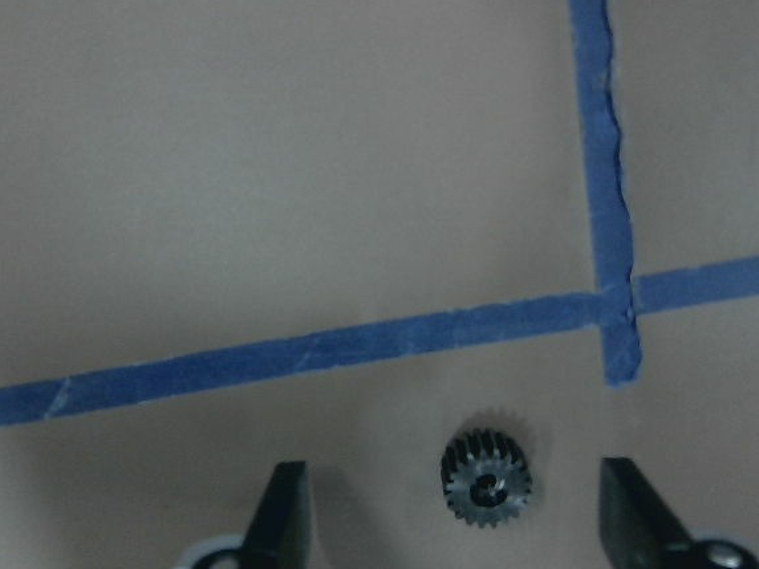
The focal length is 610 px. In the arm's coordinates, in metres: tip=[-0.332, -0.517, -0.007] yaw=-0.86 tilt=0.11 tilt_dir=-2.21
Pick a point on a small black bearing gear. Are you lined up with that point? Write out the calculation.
Small black bearing gear: pixel (487, 480)
Where the gripper would land: (451, 483)
Offset right in the image: about 0.008 m
Offset up in the image: about 0.002 m
Image right, in the arm's axes = (cos(yaw), sin(yaw)) = (cos(-0.86), sin(-0.86)) = (0.652, -0.758)
Image up, in the arm's axes = (-sin(yaw), cos(yaw)) = (0.758, 0.652)
Move = offset right * image right + offset up * image up = 0.008 * (0.652, -0.758) + 0.002 * (0.758, 0.652) = (0.007, -0.005) m
Target = tip + move = (-0.332, -0.517) + (0.007, -0.005) = (-0.325, -0.522) m
Length of the move = sqrt(0.007^2 + (-0.005)^2) = 0.009 m
Lined up (within 0.02 m)? 0.009 < 0.02, so yes
